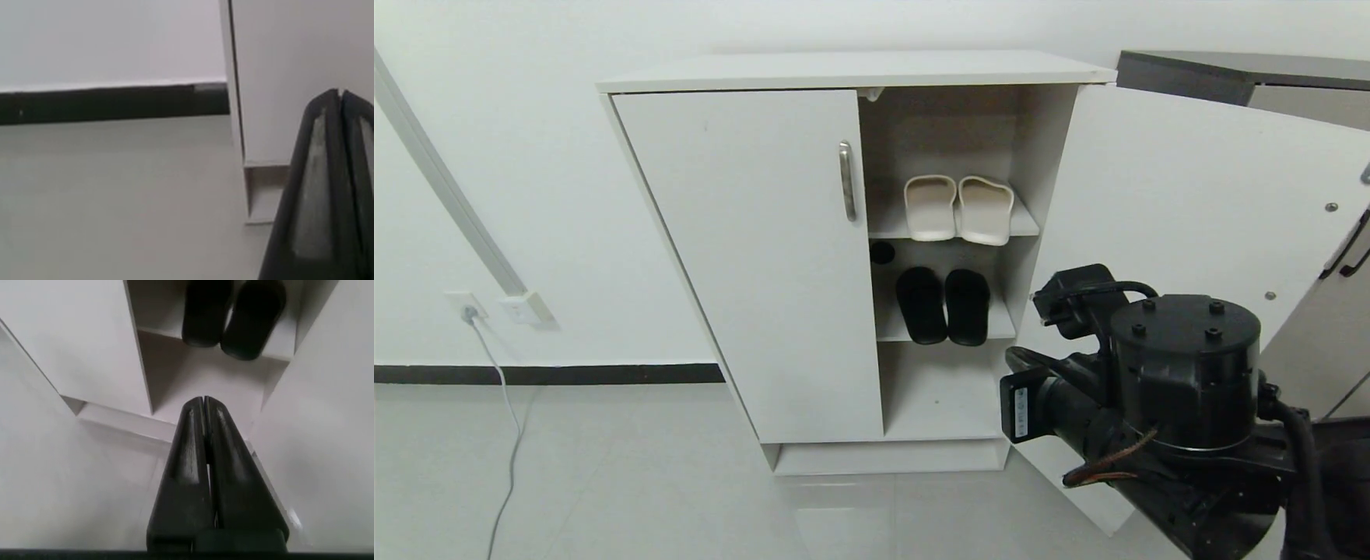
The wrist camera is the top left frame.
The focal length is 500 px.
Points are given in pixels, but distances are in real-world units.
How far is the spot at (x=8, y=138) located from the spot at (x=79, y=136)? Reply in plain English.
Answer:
About 12.3 cm apart.
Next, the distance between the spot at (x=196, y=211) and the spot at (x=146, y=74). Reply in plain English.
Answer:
Looks like 25.7 cm.
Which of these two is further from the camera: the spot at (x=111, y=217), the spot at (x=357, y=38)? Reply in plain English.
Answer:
Looks like the spot at (x=111, y=217).
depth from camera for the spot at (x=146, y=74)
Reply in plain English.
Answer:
Roughly 89.0 cm.
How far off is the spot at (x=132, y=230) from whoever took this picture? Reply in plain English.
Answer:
Looks like 78.7 cm.
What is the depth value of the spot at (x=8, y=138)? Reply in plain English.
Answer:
The depth is 96.2 cm.
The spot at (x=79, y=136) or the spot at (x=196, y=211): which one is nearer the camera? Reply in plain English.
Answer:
The spot at (x=196, y=211) sits closer.
